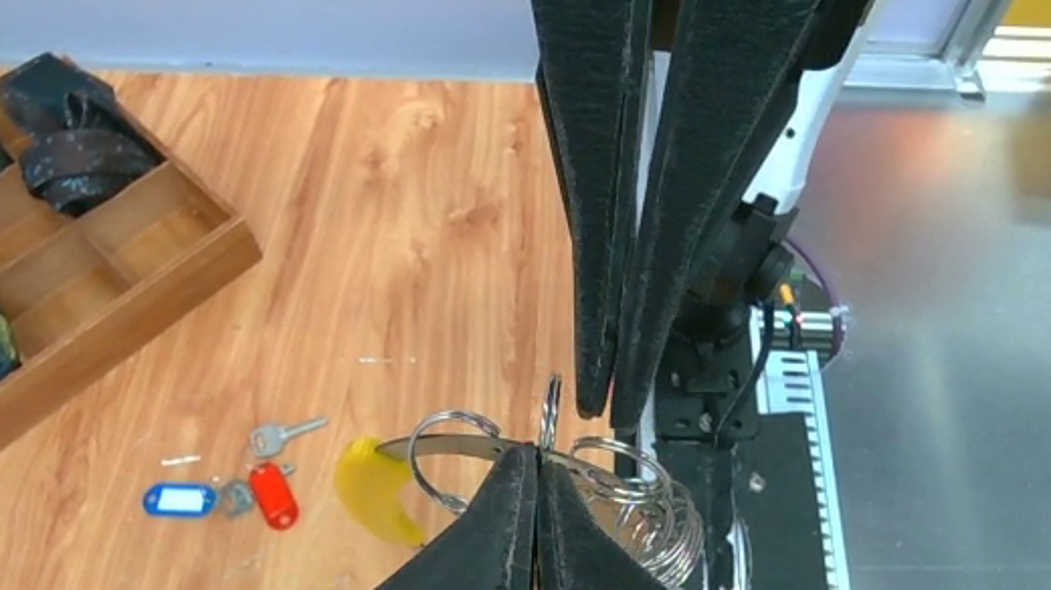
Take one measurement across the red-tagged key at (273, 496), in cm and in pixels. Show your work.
Real size ≈ 4.7 cm
Endpoints: (258, 465), (289, 526)
Size in the image = √((289 - 258)² + (526 - 465)²) = 68 px
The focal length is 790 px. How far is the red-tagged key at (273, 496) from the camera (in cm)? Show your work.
Distance = focal length × real size / size in the image = 790 × 4.7 / 68 = 54.6 cm
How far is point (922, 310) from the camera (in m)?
0.593
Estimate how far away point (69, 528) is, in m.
0.512
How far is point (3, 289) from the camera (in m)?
0.562
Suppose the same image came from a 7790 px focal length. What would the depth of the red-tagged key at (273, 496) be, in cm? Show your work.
Distance = focal length × real size / size in the image = 7790 × 4.7 / 68 = 538.4 cm
